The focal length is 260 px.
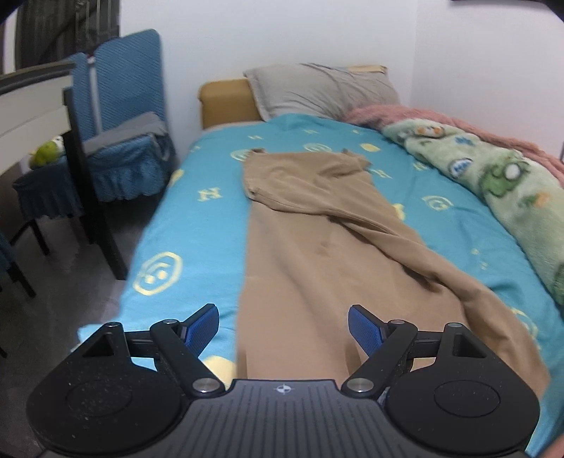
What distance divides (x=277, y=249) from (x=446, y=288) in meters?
0.210

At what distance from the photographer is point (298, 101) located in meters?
0.945

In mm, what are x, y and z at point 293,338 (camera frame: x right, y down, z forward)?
(8, 86, 234)

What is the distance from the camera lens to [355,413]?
0.049 metres

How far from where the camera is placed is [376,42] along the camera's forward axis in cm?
100.6

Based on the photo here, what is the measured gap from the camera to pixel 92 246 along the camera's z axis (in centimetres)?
98.1

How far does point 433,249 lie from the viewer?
36.3 centimetres

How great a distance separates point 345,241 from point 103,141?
1024mm

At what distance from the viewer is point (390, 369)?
66 mm

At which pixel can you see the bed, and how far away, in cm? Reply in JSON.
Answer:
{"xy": [197, 218], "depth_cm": 42.0}

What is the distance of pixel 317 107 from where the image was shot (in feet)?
3.163

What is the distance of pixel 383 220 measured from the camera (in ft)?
1.294

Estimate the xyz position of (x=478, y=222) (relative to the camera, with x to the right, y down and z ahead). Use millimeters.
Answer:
(423, -49, 457)

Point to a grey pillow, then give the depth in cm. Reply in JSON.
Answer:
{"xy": [320, 90], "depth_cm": 95.7}

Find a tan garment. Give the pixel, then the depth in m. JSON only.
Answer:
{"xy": [310, 225], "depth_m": 0.383}

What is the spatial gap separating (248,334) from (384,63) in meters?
1.472

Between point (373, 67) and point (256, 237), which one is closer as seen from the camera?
point (256, 237)

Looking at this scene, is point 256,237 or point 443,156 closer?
point 256,237

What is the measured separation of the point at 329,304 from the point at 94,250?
1.146 metres

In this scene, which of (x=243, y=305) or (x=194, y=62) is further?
(x=194, y=62)
